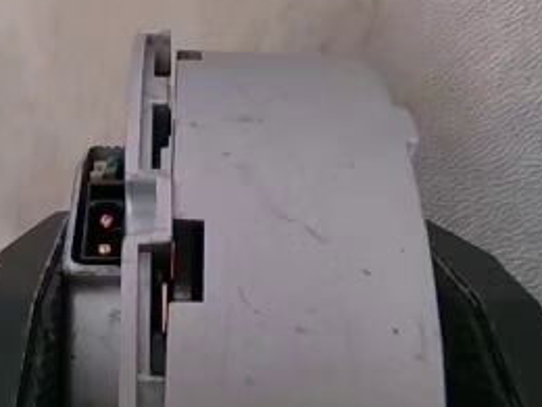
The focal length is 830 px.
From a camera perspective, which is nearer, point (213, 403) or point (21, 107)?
point (213, 403)

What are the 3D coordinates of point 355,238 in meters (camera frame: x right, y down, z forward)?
(0.007, 0.003, 0.076)

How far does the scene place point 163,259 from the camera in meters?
0.07

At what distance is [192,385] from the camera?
0.225ft

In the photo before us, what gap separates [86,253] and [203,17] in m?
0.11

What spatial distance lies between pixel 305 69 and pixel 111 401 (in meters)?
0.04

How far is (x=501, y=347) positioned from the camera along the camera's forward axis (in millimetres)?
77

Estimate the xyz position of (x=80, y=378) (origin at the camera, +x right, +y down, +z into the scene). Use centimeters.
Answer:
(-1.8, 1.7, 7.9)

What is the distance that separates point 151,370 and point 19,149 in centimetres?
23.8

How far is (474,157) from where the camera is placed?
0.393 feet

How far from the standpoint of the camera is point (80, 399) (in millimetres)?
79

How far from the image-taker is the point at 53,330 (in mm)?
77

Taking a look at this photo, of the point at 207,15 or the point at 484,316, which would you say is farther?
the point at 207,15

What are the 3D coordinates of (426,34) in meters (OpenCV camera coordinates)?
(0.023, -0.026, 0.126)

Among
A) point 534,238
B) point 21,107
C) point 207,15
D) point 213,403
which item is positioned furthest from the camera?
point 21,107

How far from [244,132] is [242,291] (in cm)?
1.8

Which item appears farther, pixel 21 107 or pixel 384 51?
pixel 21 107

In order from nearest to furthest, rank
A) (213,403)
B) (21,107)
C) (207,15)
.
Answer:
(213,403) < (207,15) < (21,107)

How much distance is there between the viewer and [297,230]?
2.97 inches

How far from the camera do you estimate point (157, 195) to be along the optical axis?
7.7 centimetres

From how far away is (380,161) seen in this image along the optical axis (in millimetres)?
82

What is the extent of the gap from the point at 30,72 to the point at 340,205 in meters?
0.23
